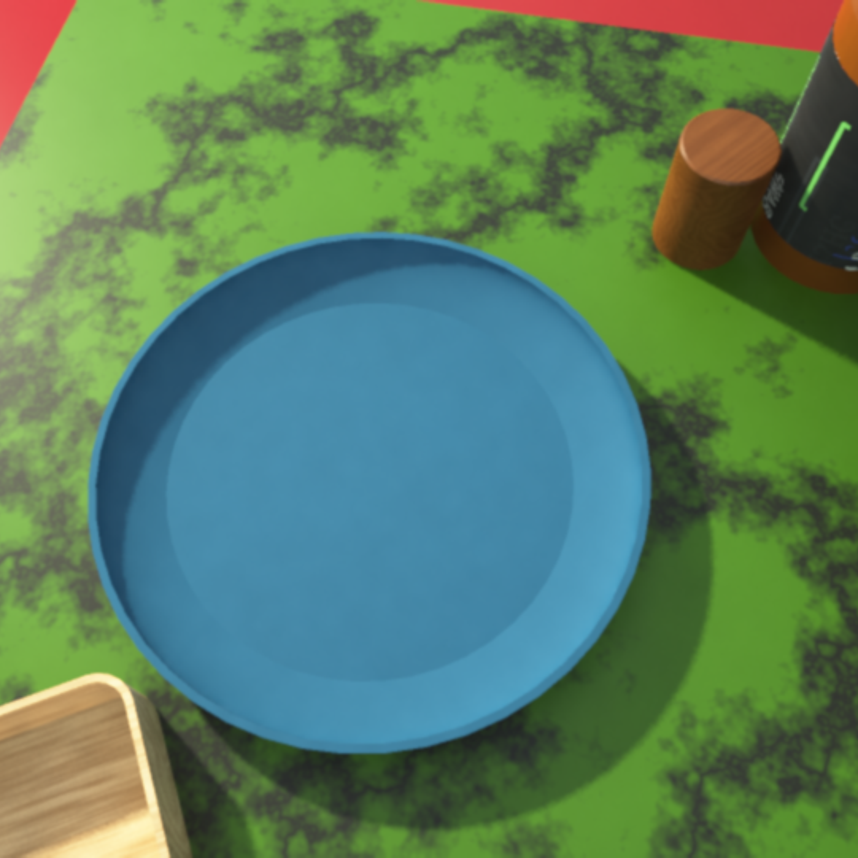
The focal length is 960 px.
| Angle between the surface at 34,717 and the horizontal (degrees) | 90 |
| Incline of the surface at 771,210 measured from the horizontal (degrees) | 90 |
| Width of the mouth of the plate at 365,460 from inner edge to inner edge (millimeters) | 178 |
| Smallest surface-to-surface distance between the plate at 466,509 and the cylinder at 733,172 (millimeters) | 50 |
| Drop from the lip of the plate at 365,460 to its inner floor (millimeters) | 13 |
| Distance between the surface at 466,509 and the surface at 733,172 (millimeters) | 141 |
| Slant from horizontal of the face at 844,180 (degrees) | 90 |
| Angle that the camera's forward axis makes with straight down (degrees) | 26 |
